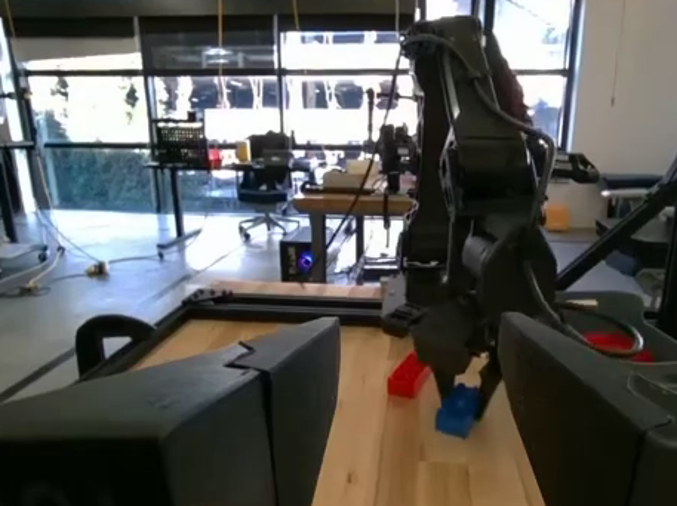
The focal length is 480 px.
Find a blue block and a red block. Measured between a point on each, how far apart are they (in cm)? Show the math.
Blue block: at (457, 410), depth ≈ 47.1 cm
Red block: at (408, 376), depth ≈ 54.3 cm
Gap across the image ≈ 4.6 cm
Depth gap = 54.3 − 47.1 = 7.2 cm
Total distance = √(gap across the image² + depth gap²) = √(4.6² + 7.2²) = 8.5 cm
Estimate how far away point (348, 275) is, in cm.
289.3
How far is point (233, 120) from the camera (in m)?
4.498
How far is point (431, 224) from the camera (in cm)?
65.4
